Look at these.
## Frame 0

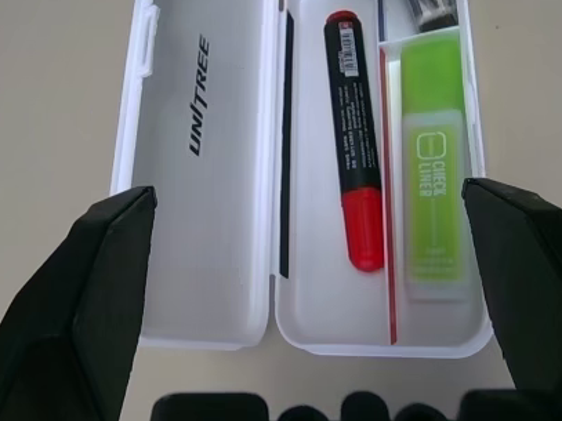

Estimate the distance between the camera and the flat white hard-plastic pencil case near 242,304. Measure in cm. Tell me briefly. Somewhere near 22.5 centimetres.
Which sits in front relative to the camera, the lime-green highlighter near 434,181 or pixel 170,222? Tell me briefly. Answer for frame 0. Pixel 170,222 is in front.
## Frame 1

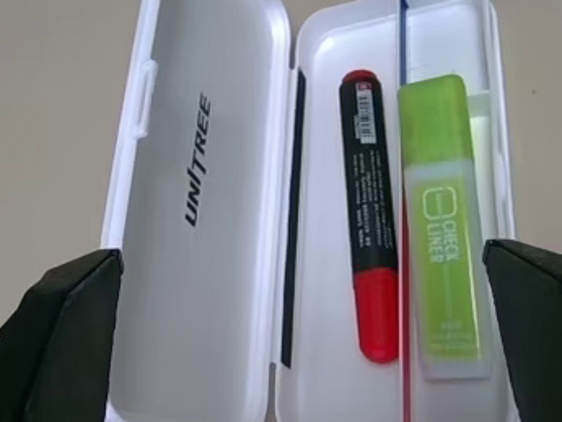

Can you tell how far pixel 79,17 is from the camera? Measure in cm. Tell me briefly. Approximately 40.1 centimetres.
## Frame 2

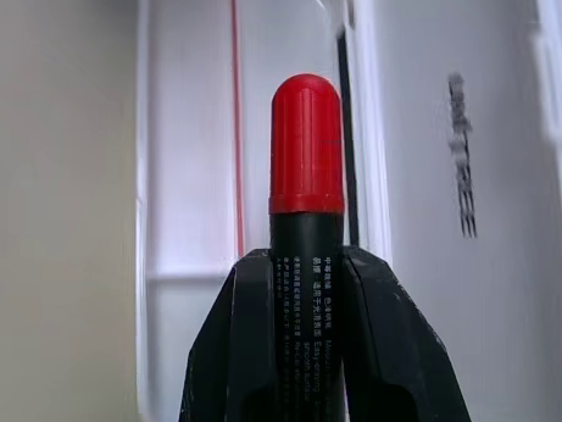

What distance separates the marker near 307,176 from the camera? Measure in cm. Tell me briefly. The marker near 307,176 sits about 11.1 centimetres away.
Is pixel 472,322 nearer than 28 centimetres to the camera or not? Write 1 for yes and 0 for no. 1
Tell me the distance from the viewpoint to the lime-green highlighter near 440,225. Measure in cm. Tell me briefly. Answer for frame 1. The camera is 23.3 centimetres from the lime-green highlighter near 440,225.
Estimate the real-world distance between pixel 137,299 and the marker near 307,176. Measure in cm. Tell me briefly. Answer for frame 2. Roughly 10.0 centimetres.
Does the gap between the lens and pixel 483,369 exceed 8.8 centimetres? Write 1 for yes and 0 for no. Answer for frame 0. 1
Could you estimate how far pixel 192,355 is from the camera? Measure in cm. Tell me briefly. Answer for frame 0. Roughly 25.6 centimetres from the viewpoint.
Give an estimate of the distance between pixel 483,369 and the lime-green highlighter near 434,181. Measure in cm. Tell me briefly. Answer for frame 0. I get 7.4 centimetres.
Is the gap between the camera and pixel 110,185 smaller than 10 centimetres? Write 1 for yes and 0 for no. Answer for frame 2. 0
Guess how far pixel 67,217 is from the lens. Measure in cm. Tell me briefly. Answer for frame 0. I'd say 31.1 centimetres.
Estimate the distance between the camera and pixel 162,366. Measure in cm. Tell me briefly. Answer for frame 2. It's roughly 17.5 centimetres from the lens.
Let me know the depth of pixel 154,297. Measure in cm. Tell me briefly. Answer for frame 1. That's 20.2 centimetres.
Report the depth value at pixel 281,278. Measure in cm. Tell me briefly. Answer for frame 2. Looks like 10.9 centimetres.
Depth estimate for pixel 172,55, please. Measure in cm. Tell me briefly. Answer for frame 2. Its depth is about 19.9 centimetres.
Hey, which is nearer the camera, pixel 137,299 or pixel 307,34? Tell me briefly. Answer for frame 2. Going with pixel 137,299.
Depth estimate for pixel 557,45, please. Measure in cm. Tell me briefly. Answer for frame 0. Looks like 22.8 centimetres.
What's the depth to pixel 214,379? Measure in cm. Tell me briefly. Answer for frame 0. Maybe 24.8 centimetres.
